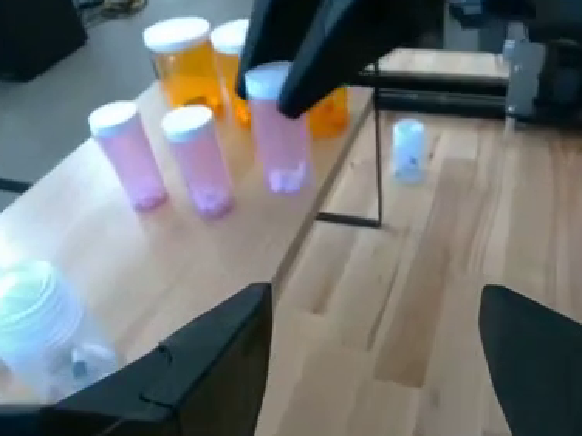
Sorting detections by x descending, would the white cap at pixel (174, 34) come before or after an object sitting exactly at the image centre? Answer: after
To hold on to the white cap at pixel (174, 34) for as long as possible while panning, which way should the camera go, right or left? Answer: left
